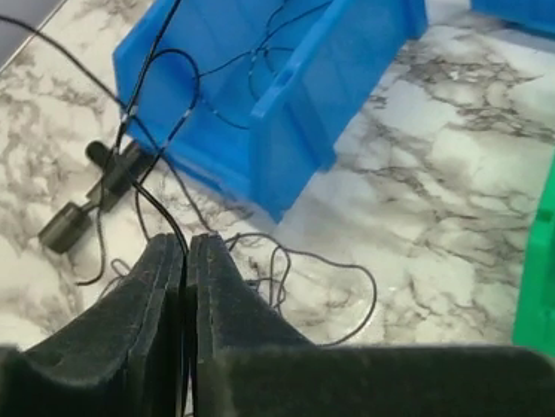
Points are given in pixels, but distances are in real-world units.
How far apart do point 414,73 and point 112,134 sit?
0.916 ft

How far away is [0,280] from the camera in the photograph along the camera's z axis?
513mm

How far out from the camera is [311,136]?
410mm

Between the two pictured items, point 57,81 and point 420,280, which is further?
point 57,81

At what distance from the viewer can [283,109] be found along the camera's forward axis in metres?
0.375

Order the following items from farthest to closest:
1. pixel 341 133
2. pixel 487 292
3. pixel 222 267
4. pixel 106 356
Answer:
pixel 341 133, pixel 487 292, pixel 222 267, pixel 106 356

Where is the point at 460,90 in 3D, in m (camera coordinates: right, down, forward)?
(0.136, -0.089, 0.448)

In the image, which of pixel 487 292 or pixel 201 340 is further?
pixel 487 292

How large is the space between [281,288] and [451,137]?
16.3 cm

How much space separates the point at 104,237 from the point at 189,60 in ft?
0.551

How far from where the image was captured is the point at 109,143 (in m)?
0.542

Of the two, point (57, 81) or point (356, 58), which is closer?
point (356, 58)

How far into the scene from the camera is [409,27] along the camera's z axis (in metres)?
0.468

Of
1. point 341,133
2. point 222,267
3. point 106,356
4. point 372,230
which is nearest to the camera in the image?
point 106,356

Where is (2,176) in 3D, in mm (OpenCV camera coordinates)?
(-282, -32, 572)

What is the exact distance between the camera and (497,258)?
0.388 m

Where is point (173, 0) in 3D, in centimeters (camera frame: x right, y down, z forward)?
(-8.0, -16.0, 43.6)

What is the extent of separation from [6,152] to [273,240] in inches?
12.80

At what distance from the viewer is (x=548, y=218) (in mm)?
309

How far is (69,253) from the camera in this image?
50.0cm

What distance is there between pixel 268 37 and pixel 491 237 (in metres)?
0.259

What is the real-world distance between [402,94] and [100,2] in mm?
382

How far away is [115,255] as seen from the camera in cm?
48.3
